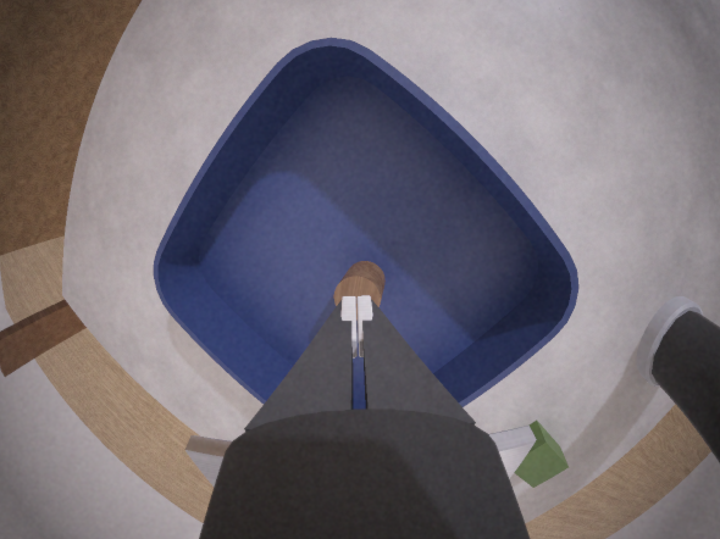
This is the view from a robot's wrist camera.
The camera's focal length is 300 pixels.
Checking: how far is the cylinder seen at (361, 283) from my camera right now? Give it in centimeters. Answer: 17.0 cm
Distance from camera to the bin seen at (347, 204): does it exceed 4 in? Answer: yes
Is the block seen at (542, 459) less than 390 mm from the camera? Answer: yes
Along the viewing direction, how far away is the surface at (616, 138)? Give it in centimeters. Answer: 14.7 cm
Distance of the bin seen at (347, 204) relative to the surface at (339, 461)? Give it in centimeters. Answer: 17.1 cm
